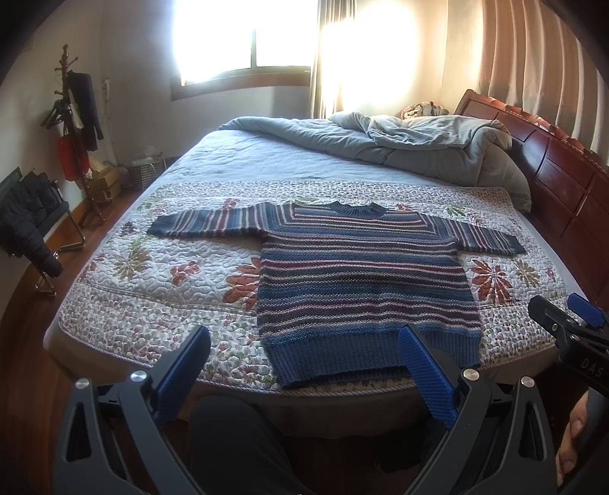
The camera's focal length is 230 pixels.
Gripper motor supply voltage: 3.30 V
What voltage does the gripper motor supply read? The gripper motor supply reads 3.30 V.
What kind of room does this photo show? It shows a bedroom with a wooden floor and a bright window.
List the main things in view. sweater, bed, floral quilt, blue duvet, headboard, coat stand, chair, window, curtains, gripper jaws
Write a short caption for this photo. A striped knit sweater lies spread out on a floral quilt on a bed.
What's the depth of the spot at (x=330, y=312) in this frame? about 0.416 metres
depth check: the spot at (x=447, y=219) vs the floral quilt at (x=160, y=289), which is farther the spot at (x=447, y=219)
